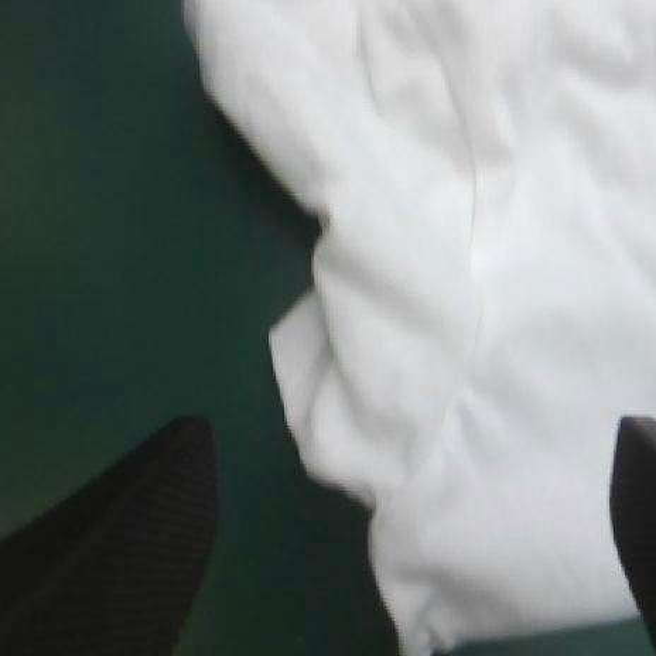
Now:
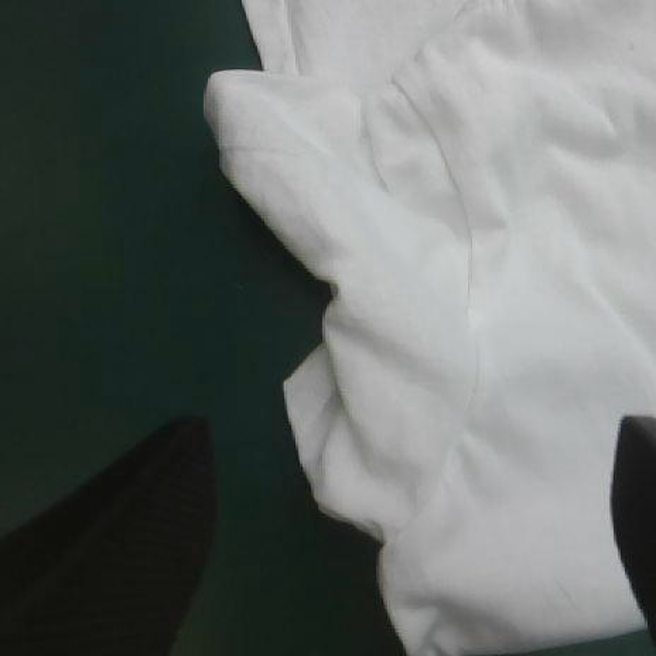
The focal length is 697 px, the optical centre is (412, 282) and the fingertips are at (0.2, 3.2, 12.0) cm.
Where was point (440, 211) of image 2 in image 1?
[442, 140]
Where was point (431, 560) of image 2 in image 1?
[426, 529]
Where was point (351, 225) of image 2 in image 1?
[345, 147]
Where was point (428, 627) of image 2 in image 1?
[422, 605]
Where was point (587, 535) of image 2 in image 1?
[592, 509]
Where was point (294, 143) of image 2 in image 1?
[283, 52]
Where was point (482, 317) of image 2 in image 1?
[486, 262]
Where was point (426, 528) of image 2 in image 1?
[421, 493]
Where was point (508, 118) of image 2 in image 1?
[518, 31]
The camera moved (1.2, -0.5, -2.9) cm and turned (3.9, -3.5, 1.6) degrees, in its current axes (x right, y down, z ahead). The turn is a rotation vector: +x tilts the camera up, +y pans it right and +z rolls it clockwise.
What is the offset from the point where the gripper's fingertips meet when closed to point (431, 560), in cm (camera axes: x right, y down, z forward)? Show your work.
In image 1: (426, 529)
Lens distortion: small
Corrected for the turn = (426, 529) rotated by (-3.9, 3.5, -1.6) degrees = (477, 584)
Shift in x = 477 - 431 = 46 px
Pixels from centre = 477 - 412 = 65 px
Depth = (focal length · move right - pixels from centre · move ahead) / shift = (697 · 1.2 - 65 · (-2.9)) / 46 = (836.4 - (-188.5)) / 46 = 1024.9 / 46 = 22.3 cm
Right of the camera = (x - centre x) · depth / focal length = (431 - 412) · 22.3 / 697 = 0.6 cm
Down from the camera = (y - centre y) · depth / focal length = (560 - 282) · 22.3 / 697 = 8.9 cm
From the fingertips = (right, down, depth) - fingertips = (0.6, 8.9, 22.3) - (0.2, 3.2, 12.0) = (0.4, 5.7, 10.3) cm
Between the fingers? no
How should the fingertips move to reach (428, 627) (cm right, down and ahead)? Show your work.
In image 1: (422, 605)
Lens distortion: small
Corrected for the turn = (422, 605) rotated by (-3.9, 3.5, -1.6) degrees = (476, 665)
Shift in x = 476 - 428 = 48 px
Pixels from centre = 476 - 412 = 64 px
Depth = (focal length · move right - pixels from centre · move ahead) / shift = (697 · 1.2 - 64 · (-2.9)) / 48 = (836.4 - (-185.6)) / 48 = 1022 / 48 = 21.3 cm
Right of the camera = (x - centre x) · depth / focal length = (428 - 412) · 21.3 / 697 = 0.5 cm
Down from the camera = (y - centre y) · depth / focal length = (627 - 282) · 21.3 / 697 = 10.5 cm
From the fingertips = (right, down, depth) - fingertips = (0.5, 10.5, 21.3) - (0.2, 3.2, 12.0) = (0.3, 7.3, 9.3) cm
Between the fingers? no
